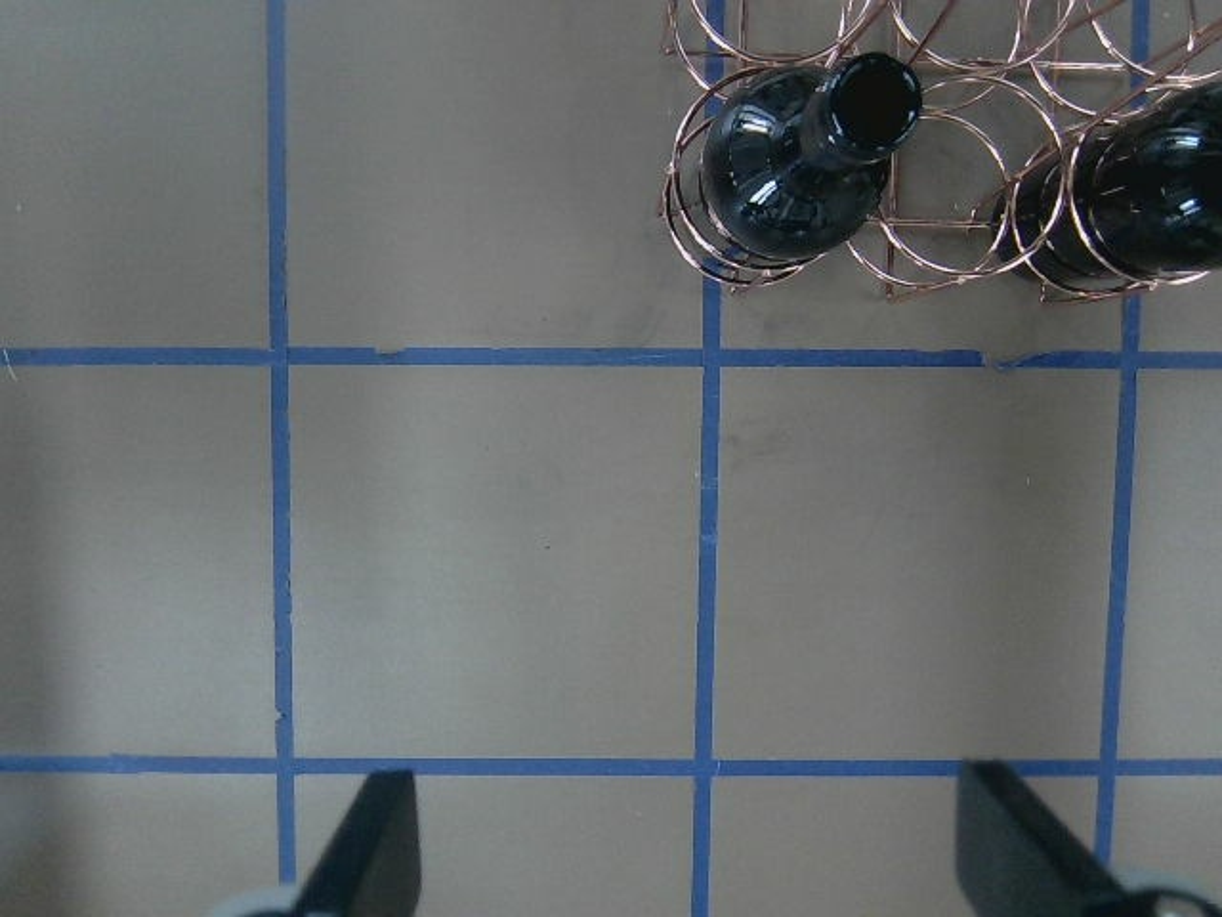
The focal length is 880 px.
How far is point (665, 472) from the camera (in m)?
0.507
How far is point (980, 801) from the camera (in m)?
0.136
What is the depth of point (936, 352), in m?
0.502
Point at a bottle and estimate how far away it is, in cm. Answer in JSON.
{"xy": [825, 161], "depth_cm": 26.7}
